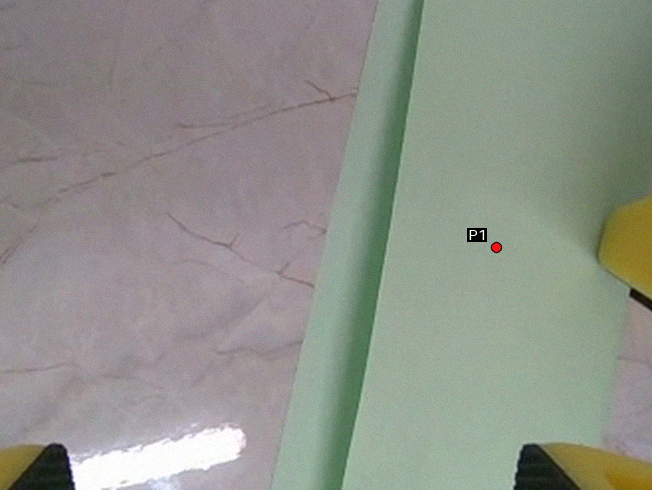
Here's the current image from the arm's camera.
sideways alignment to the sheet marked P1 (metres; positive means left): -0.056
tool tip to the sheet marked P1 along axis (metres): 0.112
